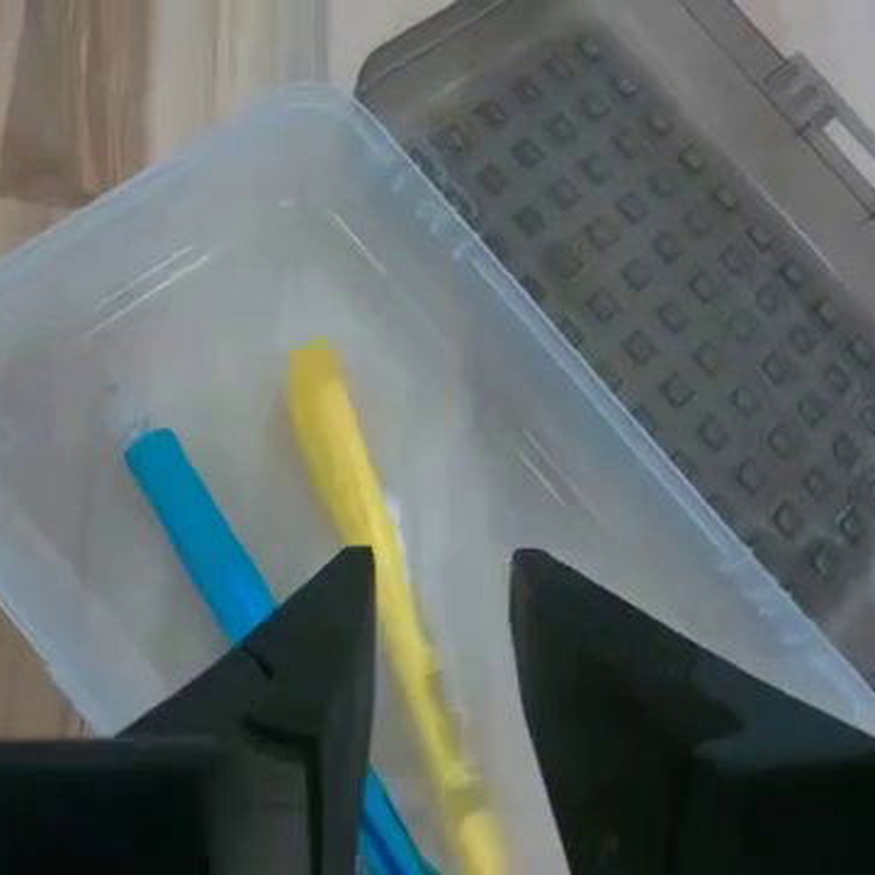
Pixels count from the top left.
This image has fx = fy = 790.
> Relative to the blue pen near x=207, y=548, is steering to the left a move away from or toward it?
toward
> Which horizontal direction in the camera image points from the blue pen near x=207, y=548 toward the yellow pen near x=346, y=465: left or right?
right
